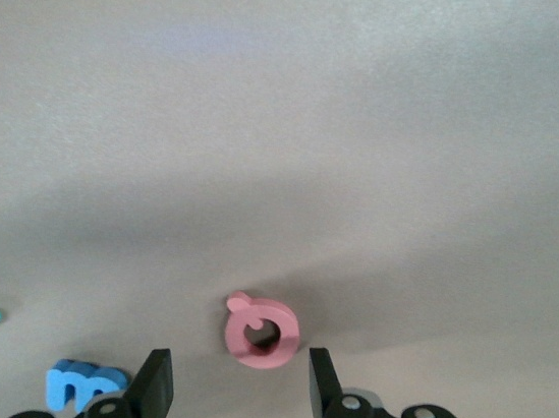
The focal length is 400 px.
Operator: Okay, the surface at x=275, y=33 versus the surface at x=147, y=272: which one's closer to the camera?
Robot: The surface at x=275, y=33, it seems.
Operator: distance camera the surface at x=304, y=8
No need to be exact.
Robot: 149 mm, roughly.
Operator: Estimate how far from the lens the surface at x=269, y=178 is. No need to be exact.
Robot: About 164 mm from the camera.
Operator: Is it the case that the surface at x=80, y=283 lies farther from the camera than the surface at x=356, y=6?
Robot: Yes.
